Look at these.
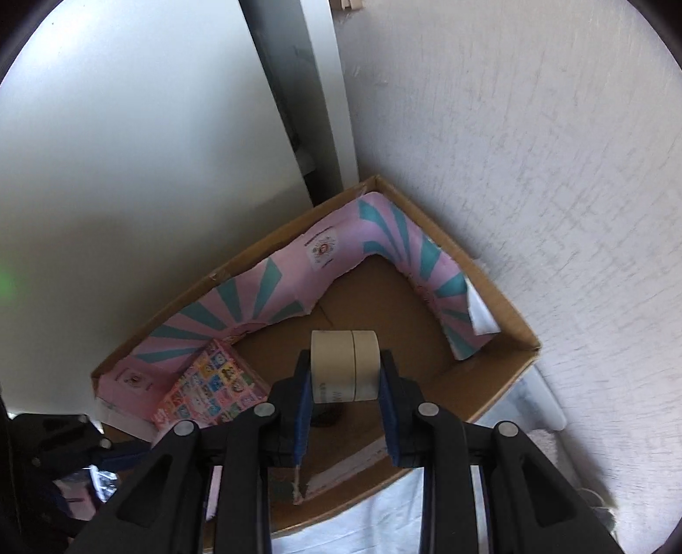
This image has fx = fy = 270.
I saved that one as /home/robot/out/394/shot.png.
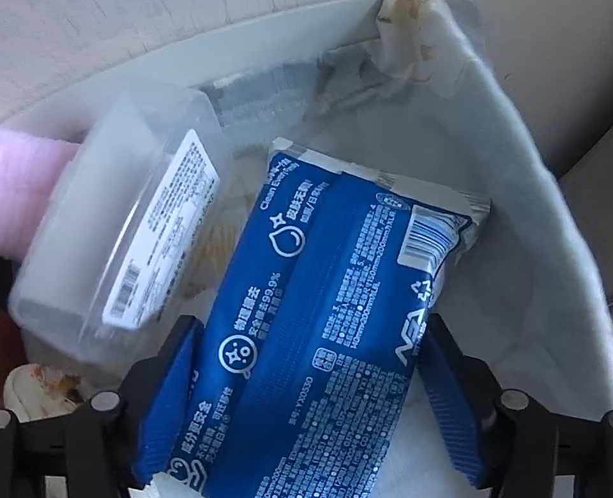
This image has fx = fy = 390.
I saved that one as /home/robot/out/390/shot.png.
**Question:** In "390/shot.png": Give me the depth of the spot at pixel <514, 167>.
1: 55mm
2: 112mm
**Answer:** 2: 112mm

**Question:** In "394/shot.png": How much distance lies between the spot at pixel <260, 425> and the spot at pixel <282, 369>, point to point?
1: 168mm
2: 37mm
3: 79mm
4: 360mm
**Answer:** 1: 168mm

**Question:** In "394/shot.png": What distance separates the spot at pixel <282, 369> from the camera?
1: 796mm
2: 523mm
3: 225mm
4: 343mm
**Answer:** 3: 225mm

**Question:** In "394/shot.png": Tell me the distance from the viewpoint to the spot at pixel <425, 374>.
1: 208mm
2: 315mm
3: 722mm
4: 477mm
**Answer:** 1: 208mm

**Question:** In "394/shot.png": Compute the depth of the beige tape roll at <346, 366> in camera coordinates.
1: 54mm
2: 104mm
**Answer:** 2: 104mm

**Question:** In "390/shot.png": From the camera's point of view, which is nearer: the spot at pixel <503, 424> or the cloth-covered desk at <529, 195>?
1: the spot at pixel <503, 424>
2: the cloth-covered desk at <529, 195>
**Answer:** 1: the spot at pixel <503, 424>

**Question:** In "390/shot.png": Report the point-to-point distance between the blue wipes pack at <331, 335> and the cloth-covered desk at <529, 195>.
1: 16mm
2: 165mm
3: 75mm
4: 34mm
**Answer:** 3: 75mm

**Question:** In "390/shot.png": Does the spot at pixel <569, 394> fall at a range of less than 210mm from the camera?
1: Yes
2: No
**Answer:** 1: Yes

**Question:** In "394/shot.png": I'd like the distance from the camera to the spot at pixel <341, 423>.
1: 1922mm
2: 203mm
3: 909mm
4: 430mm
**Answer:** 2: 203mm

